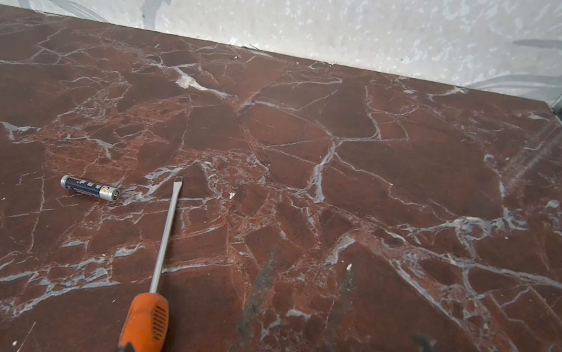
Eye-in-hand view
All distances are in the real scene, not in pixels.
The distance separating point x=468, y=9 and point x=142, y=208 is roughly 425 mm.
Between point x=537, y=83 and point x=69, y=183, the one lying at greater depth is point x=537, y=83.
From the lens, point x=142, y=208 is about 206 mm away.
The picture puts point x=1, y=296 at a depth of 155 mm.
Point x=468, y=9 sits 367 mm from the camera.
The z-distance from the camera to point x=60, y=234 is 185 mm.
